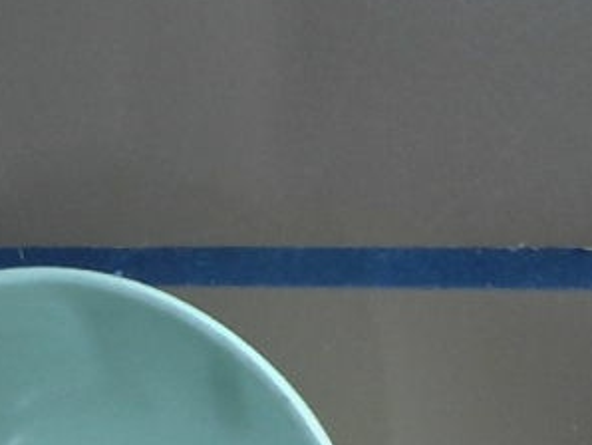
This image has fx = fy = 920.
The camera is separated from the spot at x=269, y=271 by 9 inches.
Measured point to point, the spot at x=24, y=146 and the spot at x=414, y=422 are 5 inches apart.
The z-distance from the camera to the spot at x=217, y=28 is 9 inches.
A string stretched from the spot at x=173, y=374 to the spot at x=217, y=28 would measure 4 inches.
